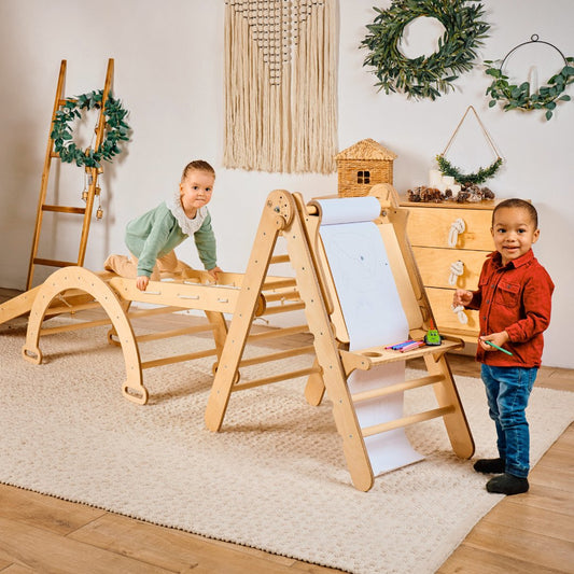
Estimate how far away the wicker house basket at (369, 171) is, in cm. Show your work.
Opposite edges: (336, 158), (396, 158)
Actual size ≈ 29.1 cm
Apparent size = 396 − 336 = 60 px
Focal length ≈ 780 px
Depth = focal length × actual size ÷ apparent size = 780 × 29.1 ÷ 60 = 378.3 cm
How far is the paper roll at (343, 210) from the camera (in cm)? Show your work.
Opposite edges: (320, 212), (380, 208)
Actual size ≈ 19.2 cm
Apparent size = √((380 − 320)² + (212 − 208)²) = 60 px
Depth = focal length × actual size ÷ apparent size = 780 × 19.2 ÷ 60 = 249.6 cm
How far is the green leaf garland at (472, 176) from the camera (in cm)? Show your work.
Opposite edges: (436, 161), (503, 163)
Actual size ≈ 31.7 cm
Apparent size = √((503 − 436)² + (163 − 161)²) = 67 px
Depth = focal length × actual size ÷ apparent size = 780 × 31.7 ÷ 67 = 369.0 cm
